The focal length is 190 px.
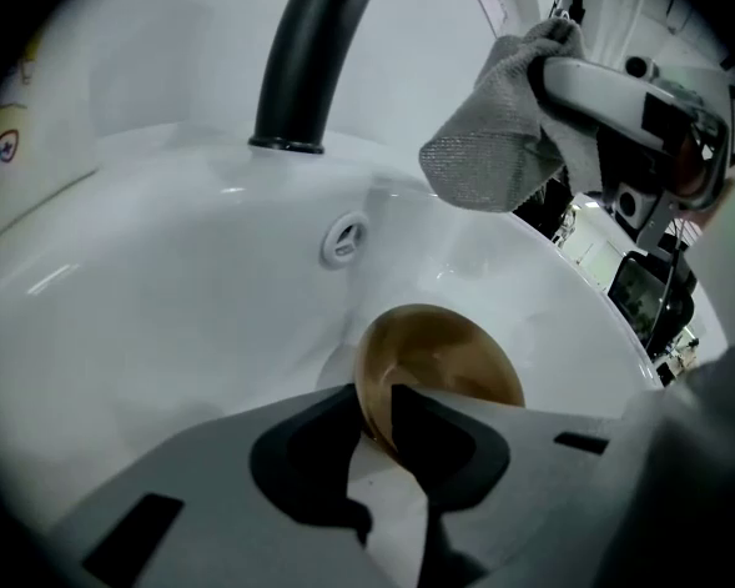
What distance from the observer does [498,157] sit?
0.067 m

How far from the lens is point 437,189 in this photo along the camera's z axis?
89mm

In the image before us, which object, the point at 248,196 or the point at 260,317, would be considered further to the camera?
the point at 260,317

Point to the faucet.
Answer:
(310,60)

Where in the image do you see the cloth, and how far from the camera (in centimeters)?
(497, 135), 6.0 centimeters

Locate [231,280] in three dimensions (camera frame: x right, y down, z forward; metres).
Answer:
(-0.051, -0.005, 0.063)

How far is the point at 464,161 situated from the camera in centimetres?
7.5

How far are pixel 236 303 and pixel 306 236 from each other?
0.041 metres

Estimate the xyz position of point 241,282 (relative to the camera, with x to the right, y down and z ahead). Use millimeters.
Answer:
(-50, -4, 67)

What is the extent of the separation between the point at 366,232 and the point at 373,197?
0.82 inches

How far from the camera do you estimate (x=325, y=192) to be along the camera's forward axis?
0.076m

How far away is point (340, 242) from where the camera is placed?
97 mm

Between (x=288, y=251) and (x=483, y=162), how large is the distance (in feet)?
0.333

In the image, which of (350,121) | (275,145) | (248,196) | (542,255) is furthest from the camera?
(542,255)

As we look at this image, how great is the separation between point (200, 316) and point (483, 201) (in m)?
0.138

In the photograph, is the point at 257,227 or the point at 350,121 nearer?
the point at 257,227

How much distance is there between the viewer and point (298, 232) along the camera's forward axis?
0.077 m

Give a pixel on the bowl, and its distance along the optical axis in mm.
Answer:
[446,360], 132 mm

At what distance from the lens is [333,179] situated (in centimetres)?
7.8

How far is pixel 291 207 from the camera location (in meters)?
0.068
